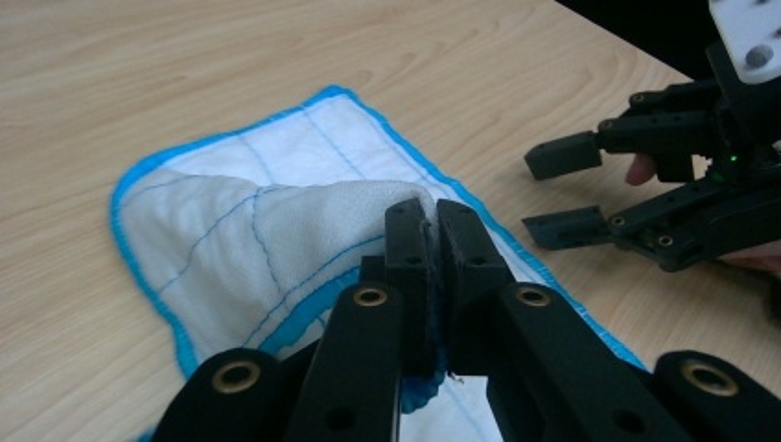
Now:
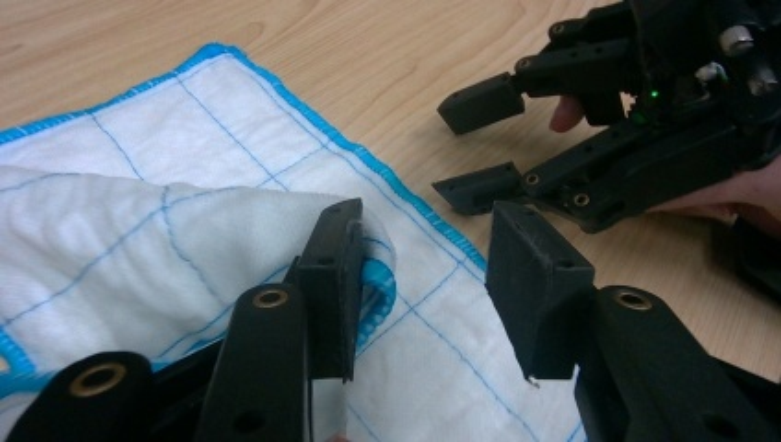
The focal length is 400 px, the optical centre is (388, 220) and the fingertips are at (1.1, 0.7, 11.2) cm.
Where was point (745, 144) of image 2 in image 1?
out of view
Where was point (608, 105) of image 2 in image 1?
[682, 166]
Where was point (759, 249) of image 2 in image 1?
out of view
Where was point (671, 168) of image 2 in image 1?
[747, 217]
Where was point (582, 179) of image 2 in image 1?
[662, 225]
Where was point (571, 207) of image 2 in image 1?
[655, 246]
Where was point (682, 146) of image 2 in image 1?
[758, 199]
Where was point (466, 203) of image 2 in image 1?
[552, 238]
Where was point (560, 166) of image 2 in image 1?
[644, 212]
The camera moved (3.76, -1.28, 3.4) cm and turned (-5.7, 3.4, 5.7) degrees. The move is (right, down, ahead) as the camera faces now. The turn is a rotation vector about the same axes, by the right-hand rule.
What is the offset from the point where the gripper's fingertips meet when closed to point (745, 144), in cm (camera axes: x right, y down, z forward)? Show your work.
Same point in image 1: out of view, so can't triangulate
Estimated depth ≈ 12.5 cm
Right of the camera = (x - centre x) × depth / focal length = (745 - 388) × 12.5 / 400 = 11.2 cm
Down from the camera = (y - centre y) × depth / focal length = (144 - 220) × 12.5 / 400 = -2.4 cm
Offset = (right, down, depth) - fingertips = (11.2, -2.4, 12.5) - (1.1, 0.7, 11.2) = (10.1, -3.1, 1.3) cm
Between the fingers? no
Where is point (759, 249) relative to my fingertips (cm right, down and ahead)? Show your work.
Same point in image 1: out of view, so can't triangulate
Estimated depth ≈ 19.4 cm
Right of the camera ≈ 18.2 cm
Down from the camera ≈ 1.4 cm
Offset = (right, down, depth) - fingertips = (18.2, 1.4, 19.4) - (1.1, 0.7, 11.2) = (17.1, 0.7, 8.2) cm
Between the fingers? no
